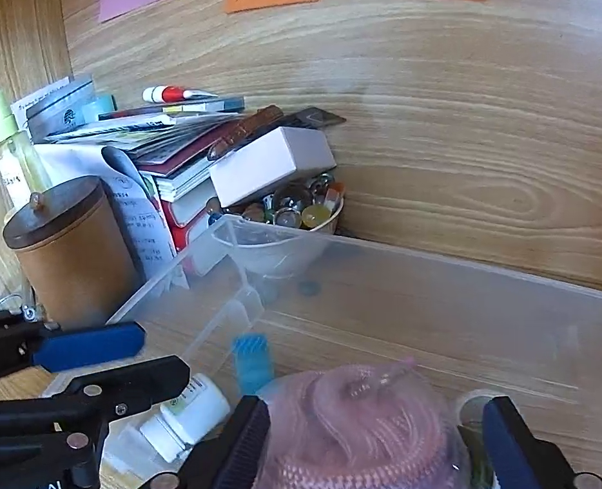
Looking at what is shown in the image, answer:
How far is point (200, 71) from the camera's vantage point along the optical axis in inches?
13.66

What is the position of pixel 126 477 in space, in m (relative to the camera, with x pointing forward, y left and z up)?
(0.191, 0.111, -0.130)

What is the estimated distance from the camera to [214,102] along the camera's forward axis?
314mm

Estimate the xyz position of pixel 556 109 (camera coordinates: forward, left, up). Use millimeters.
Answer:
(223, -169, 102)

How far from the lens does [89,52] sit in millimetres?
392

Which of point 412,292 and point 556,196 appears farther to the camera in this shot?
point 556,196

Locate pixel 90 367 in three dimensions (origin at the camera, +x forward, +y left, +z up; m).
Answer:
(0.173, 0.108, -0.056)

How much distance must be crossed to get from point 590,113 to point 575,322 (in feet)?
0.498

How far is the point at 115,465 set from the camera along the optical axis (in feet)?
0.625

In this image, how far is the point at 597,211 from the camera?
23.9cm

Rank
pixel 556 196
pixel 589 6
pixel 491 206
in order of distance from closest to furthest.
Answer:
pixel 589 6
pixel 556 196
pixel 491 206

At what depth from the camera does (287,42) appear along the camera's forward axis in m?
0.297

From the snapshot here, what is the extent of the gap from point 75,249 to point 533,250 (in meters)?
0.348

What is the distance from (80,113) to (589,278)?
539 mm

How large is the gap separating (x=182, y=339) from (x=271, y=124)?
0.521 feet

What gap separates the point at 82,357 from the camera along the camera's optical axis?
160 mm

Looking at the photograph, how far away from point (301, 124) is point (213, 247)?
0.112 meters

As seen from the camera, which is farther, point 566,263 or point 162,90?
point 162,90

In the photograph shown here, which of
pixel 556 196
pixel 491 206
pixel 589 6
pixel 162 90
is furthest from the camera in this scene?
pixel 162 90

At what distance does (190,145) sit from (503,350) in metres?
0.260

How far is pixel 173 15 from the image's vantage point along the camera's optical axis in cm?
32.4

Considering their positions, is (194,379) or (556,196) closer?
(194,379)

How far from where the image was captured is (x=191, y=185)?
11.70 inches
